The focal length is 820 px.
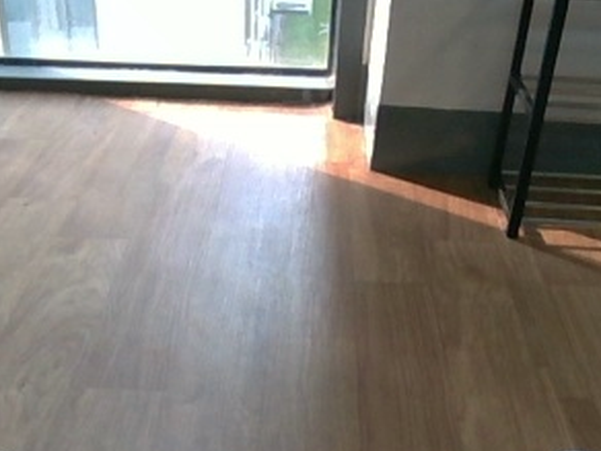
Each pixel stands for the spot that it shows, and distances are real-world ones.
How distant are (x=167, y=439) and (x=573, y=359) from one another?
19.09 inches

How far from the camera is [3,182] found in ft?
4.618

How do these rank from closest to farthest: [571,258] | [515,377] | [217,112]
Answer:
[515,377] → [571,258] → [217,112]

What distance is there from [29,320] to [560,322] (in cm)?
66.9

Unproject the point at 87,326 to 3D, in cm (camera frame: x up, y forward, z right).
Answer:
(-12.5, 100.4, -26.3)

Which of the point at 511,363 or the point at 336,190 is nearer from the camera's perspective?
the point at 511,363

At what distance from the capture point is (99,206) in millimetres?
1325

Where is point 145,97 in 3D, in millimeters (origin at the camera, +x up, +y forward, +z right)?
(262, 1749, -324)

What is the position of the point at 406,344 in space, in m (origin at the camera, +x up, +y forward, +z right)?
(-0.145, 0.985, 0.128)

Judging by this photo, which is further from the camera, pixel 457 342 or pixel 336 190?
pixel 336 190

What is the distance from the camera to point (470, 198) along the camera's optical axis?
138.2 centimetres

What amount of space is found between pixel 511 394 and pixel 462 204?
50.8 centimetres

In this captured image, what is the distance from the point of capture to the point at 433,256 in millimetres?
1196

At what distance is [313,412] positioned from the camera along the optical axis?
0.864 m

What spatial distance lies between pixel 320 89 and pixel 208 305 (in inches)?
29.83

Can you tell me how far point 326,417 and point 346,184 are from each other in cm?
63.2

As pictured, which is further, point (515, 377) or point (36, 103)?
point (36, 103)

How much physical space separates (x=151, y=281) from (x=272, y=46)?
0.783m

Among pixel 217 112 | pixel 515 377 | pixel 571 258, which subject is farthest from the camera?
pixel 217 112

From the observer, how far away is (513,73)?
1273 millimetres

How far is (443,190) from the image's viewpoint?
1.407 m

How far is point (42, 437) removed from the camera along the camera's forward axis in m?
0.813

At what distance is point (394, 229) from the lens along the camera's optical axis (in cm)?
127.8
